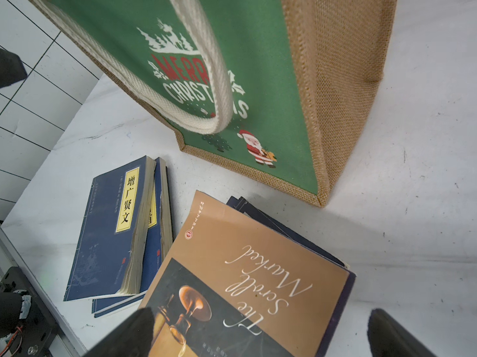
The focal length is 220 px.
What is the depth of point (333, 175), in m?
0.247
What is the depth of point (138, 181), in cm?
32.4
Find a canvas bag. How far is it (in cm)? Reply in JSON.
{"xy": [258, 76], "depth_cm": 15.0}
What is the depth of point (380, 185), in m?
0.239
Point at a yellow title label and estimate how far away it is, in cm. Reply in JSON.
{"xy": [130, 188], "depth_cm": 32.8}
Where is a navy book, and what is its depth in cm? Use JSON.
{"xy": [106, 272], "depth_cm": 28.4}
